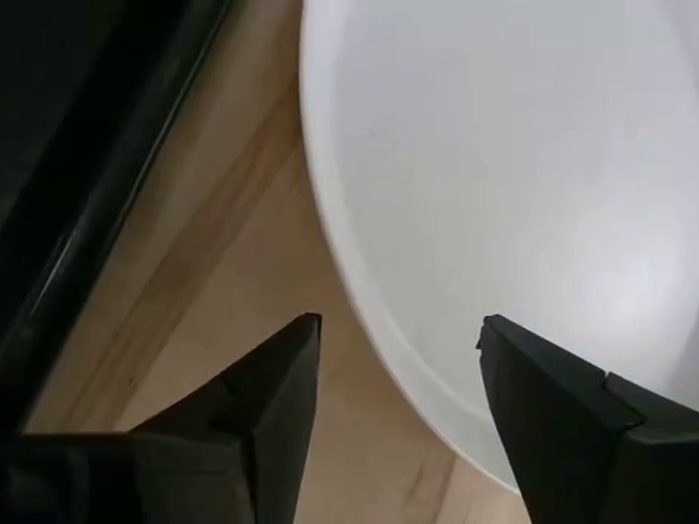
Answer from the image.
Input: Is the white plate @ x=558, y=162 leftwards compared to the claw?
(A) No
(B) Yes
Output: (A) No
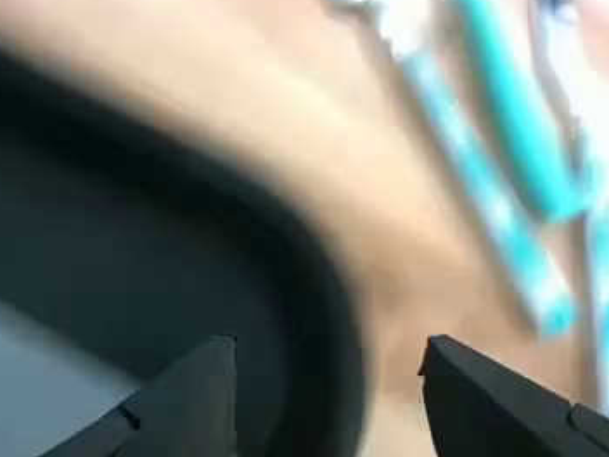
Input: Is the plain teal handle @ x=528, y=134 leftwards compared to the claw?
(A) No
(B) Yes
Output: (A) No
